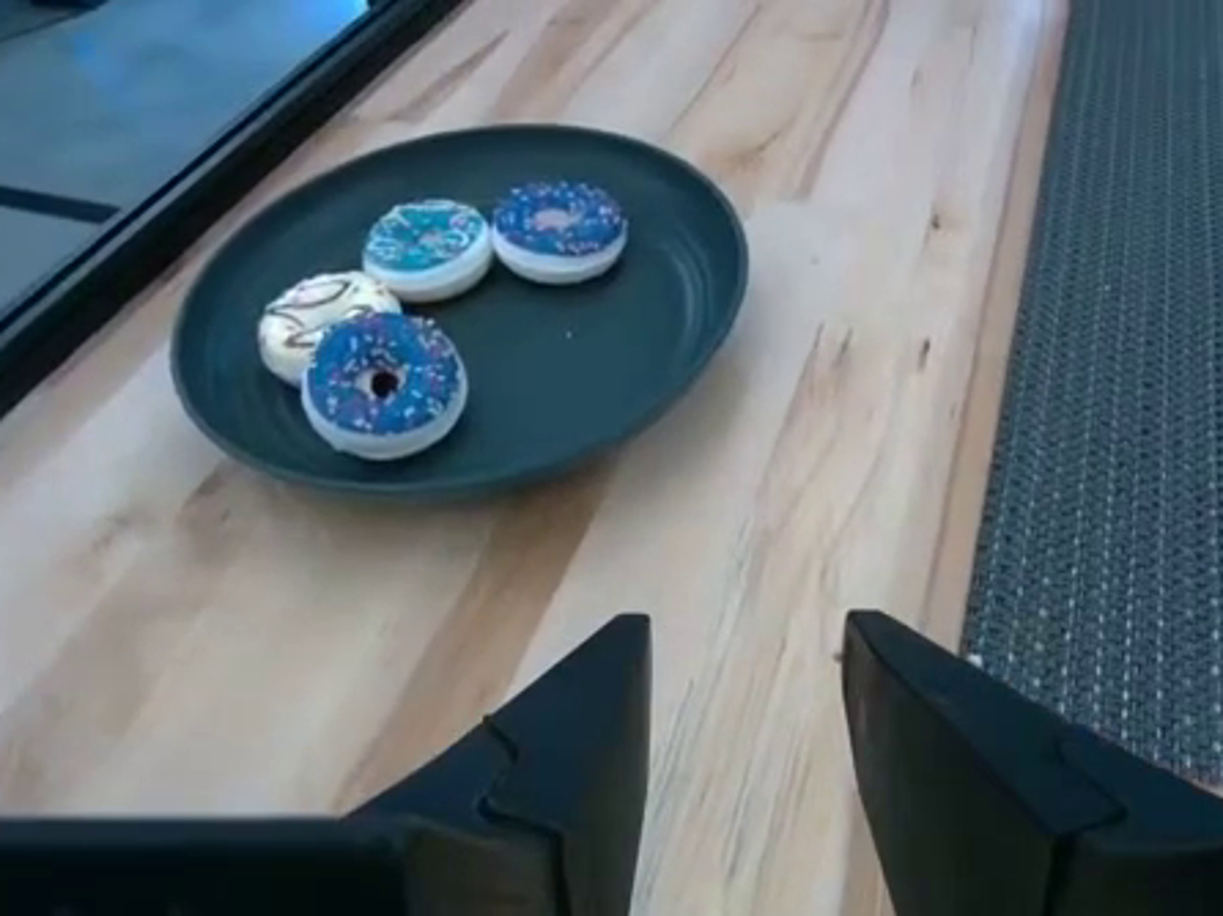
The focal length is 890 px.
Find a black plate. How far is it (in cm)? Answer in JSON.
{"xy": [643, 316], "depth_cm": 31.1}
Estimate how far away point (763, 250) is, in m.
0.343
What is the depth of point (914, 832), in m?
0.081
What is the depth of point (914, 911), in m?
0.083
